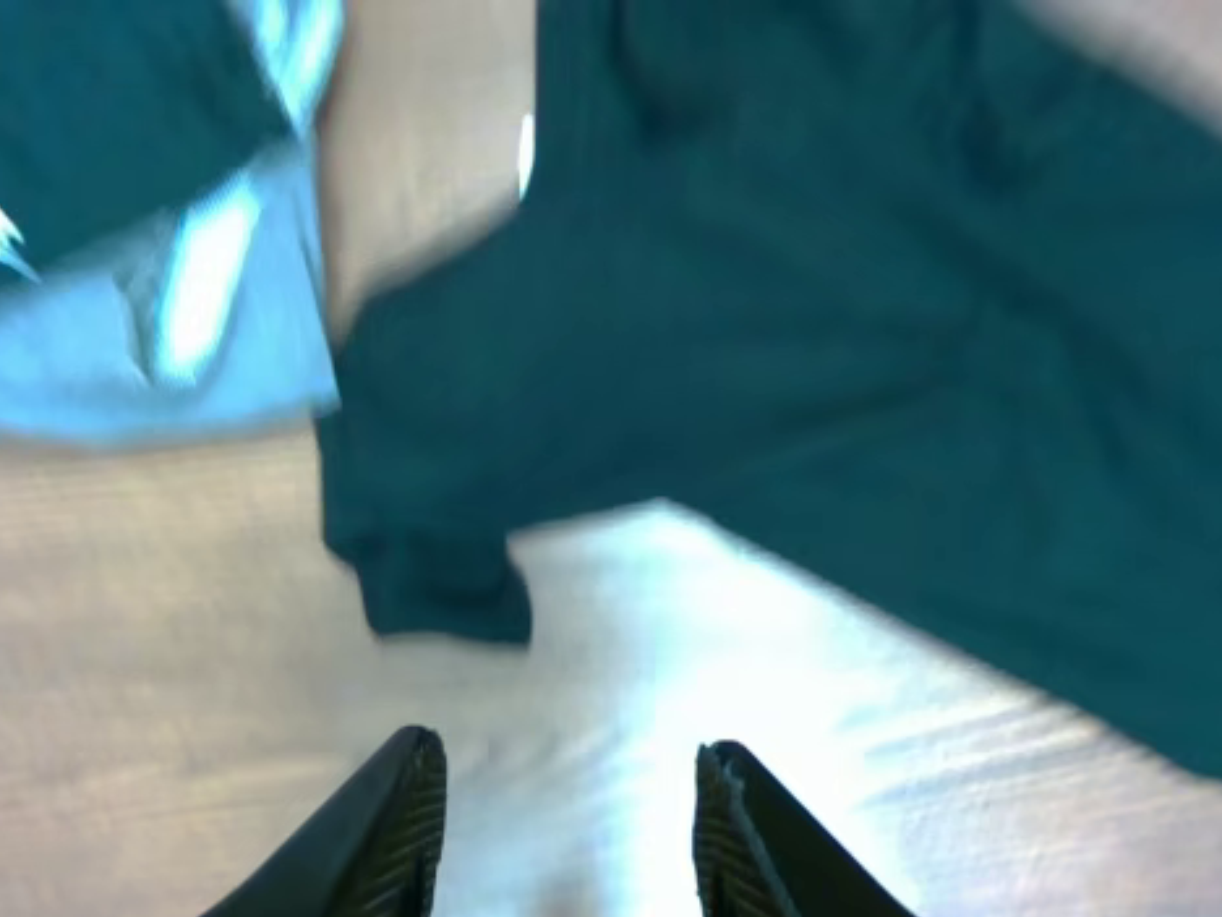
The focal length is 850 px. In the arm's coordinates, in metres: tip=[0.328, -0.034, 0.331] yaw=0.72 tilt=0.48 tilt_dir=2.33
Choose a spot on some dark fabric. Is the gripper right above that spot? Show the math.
Dark fabric: pixel (92, 103)
Where the gripper would land: (584, 553)
Offset right in the image: about -0.193 m
Offset up in the image: about 0.180 m
Image right, in the arm's axes = (cos(yaw), sin(yaw)) = (cos(0.72), sin(0.72)) = (0.752, 0.659)
Image up, in the arm's axes = (-sin(yaw), cos(yaw)) = (-0.659, 0.752)
Move = offset right * image right + offset up * image up = -0.193 * (0.752, 0.659) + 0.180 * (-0.659, 0.752) = (-0.264, 0.008) m
New position = tip + move = (0.328, -0.034) + (-0.264, 0.008) = (0.064, -0.026) m
Distance to move = sqrt((-0.264)^2 + 0.008^2) = 0.264 m
Lined up (within 0.02 m)? 0.264 >= 0.02, so no
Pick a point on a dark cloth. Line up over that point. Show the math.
Dark cloth: pixel (894, 304)
Where the gripper would land: (584, 553)
Offset right in the image: about 0.156 m
Offset up in the image: about 0.129 m
Image right, in the arm's axes = (cos(yaw), sin(yaw)) = (cos(0.72), sin(0.72)) = (0.752, 0.659)
Image up, in the arm's axes = (-sin(yaw), cos(yaw)) = (-0.659, 0.752)
Move = offset right * image right + offset up * image up = 0.156 * (0.752, 0.659) + 0.129 * (-0.659, 0.752) = (0.032, 0.200) m
New position = tip + move = (0.328, -0.034) + (0.032, 0.200) = (0.360, 0.166) m
Distance to move = sqrt(0.032^2 + 0.200^2) = 0.203 m
Lined up before the move (within 0.02 m)? 0.203 >= 0.02, so no
